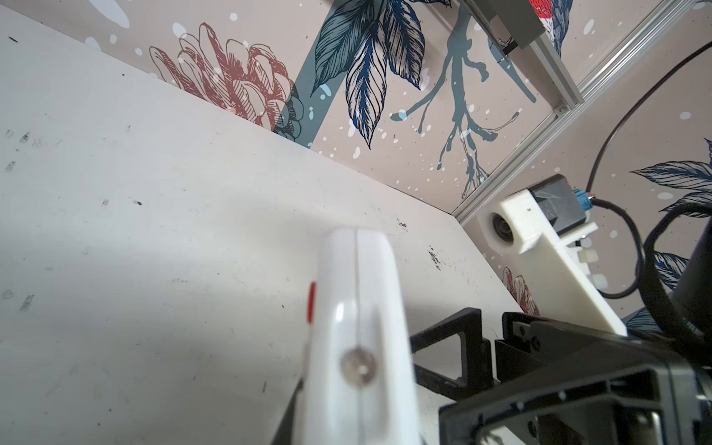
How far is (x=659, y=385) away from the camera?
102 millimetres

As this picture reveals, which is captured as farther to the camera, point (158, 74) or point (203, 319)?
point (158, 74)

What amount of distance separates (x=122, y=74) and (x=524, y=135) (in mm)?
908

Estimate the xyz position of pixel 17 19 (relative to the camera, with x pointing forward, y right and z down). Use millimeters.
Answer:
(310, -399, -224)

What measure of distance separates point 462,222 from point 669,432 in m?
0.86

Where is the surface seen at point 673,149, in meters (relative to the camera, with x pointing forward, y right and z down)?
(0.603, 0.654, -0.142)

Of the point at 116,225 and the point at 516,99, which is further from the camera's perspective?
the point at 516,99

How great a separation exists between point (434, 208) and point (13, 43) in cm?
82.1

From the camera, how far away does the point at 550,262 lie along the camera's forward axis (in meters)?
0.17

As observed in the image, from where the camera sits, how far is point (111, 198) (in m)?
0.24

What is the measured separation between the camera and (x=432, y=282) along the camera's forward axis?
510mm

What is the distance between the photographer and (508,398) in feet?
0.37

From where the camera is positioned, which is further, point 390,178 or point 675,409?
point 390,178

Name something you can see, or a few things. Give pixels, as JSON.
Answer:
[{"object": "remote", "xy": [358, 339]}]

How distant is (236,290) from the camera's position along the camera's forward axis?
0.849 feet

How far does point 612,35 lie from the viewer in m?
0.68

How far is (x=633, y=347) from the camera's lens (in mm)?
115
